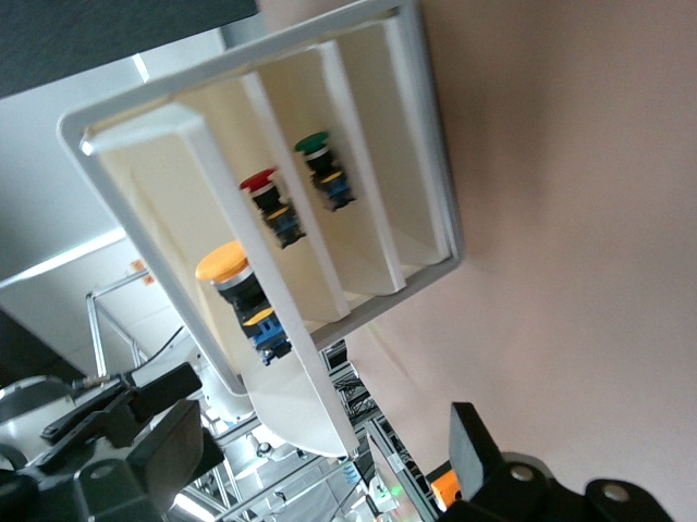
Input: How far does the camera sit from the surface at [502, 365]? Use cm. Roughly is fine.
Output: 52 centimetres
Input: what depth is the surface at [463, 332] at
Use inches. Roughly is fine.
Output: 23 inches
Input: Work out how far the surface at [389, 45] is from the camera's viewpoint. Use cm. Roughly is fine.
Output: 37 centimetres
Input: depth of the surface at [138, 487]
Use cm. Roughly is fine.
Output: 11 centimetres
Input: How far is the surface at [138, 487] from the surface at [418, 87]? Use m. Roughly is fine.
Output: 0.37 metres
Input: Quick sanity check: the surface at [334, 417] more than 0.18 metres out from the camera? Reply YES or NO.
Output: YES
